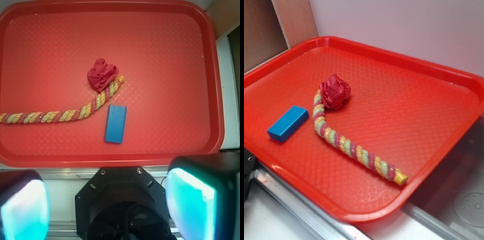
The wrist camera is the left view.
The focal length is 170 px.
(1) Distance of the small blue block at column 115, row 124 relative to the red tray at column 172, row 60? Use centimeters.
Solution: 15.3 cm
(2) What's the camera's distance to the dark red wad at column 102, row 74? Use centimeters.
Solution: 25.5 cm
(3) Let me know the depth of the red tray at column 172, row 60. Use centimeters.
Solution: 29.5 cm
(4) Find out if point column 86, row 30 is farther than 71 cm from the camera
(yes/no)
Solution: No
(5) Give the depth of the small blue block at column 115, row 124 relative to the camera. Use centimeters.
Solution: 26.9 cm
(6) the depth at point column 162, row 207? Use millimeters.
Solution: 257 mm
